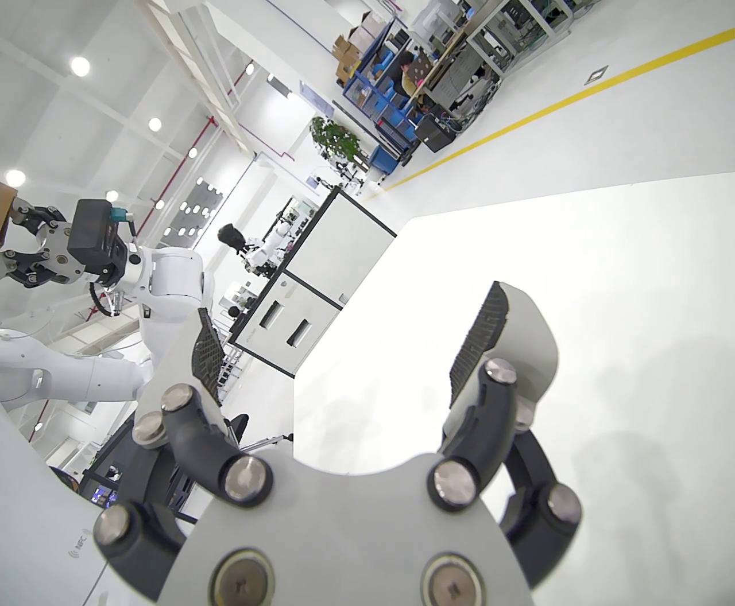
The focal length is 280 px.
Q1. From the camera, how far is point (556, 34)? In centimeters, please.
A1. 240.5 centimeters

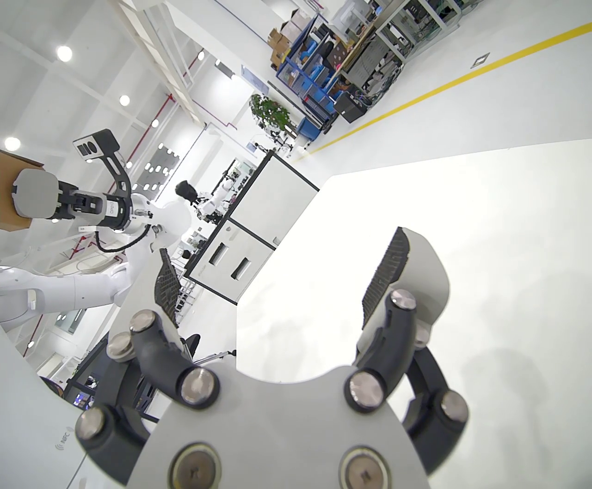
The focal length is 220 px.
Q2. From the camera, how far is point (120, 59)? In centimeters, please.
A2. 338.7 centimeters

